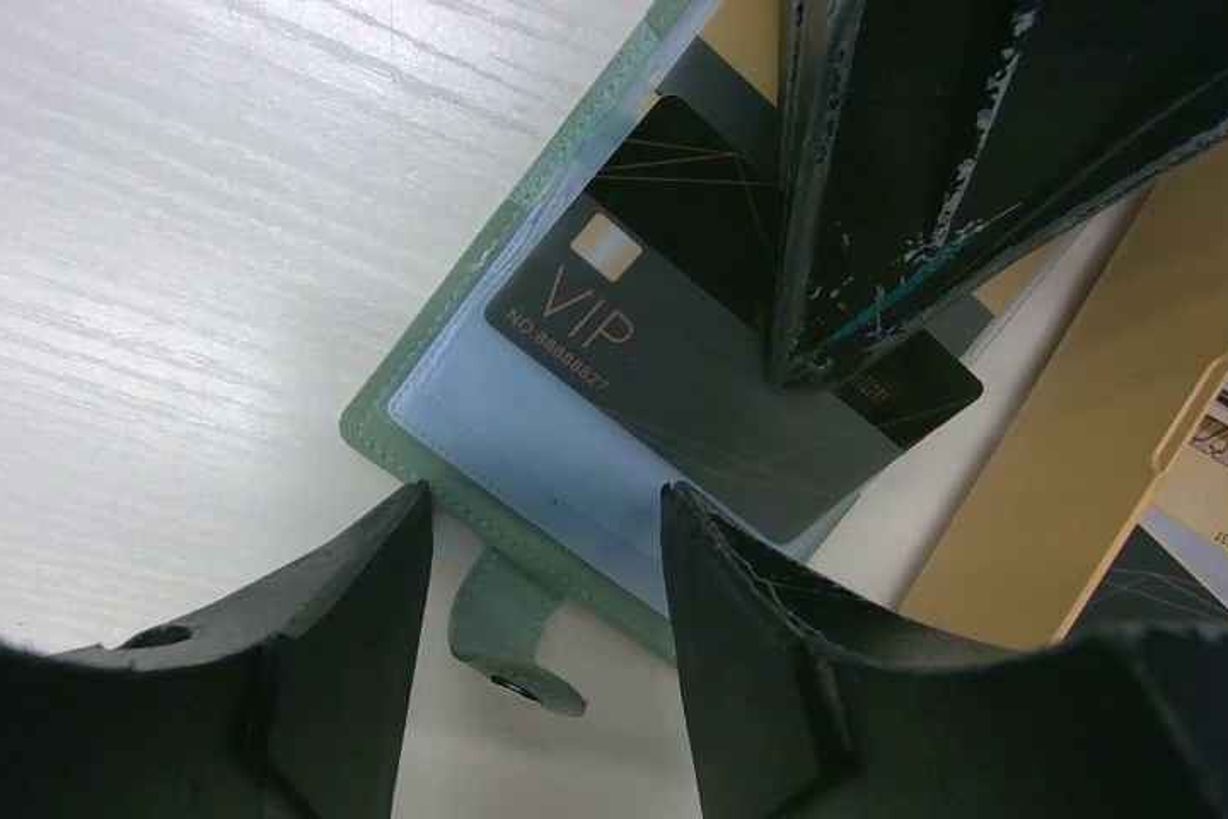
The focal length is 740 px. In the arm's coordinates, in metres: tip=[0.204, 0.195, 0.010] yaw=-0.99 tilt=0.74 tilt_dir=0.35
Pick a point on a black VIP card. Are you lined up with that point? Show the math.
Black VIP card: at (631, 302)
Going straight down, the gripper lands at: (540, 491)
Offset right in the picture ≈ 0.017 m
Offset up in the picture ≈ 0.038 m
Picture right, in the arm's axes = (cos(yaw), sin(yaw)) = (cos(-0.99), sin(-0.99)) = (0.549, -0.836)
Picture up, in the arm's axes = (-sin(yaw), cos(yaw)) = (0.836, 0.549)
Move = offset right * picture right + offset up * picture up = 0.017 * (0.549, -0.836) + 0.038 * (0.836, 0.549) = (0.041, 0.007) m
Goal = tip + move = (0.204, 0.195) + (0.041, 0.007) = (0.245, 0.202) m
Length of the move = sqrt(0.041^2 + 0.007^2) = 0.042 m
Lined up (within 0.02 m)? 0.042 >= 0.02, so no
